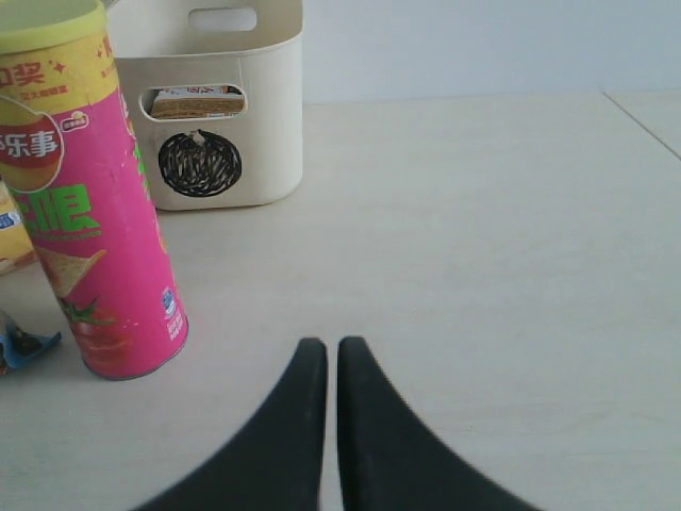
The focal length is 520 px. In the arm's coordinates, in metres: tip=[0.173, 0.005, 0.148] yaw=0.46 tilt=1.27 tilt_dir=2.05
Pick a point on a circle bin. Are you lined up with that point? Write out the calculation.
Circle bin: pixel (237, 159)
Going straight down, the gripper lands: below the picture
Error right in the picture ≈ -0.085 m
Error up in the picture ≈ 0.308 m
Picture right, in the arm's axes = (cos(yaw), sin(yaw)) = (cos(0.46), sin(0.46)) = (0.896, 0.444)
Picture up, in the arm's axes = (-sin(yaw), cos(yaw)) = (-0.444, 0.896)
Move = error right * picture right + error up * picture up = -0.085 * (0.896, 0.444) + 0.308 * (-0.444, 0.896) = (-0.213, 0.238) m
New position = tip + move = (0.173, 0.005) + (-0.213, 0.238) = (-0.040, 0.243) m
Distance to move = sqrt((-0.213)^2 + 0.238^2) = 0.319 m
Lined up (within 0.02 m)? 0.319 >= 0.02, so no
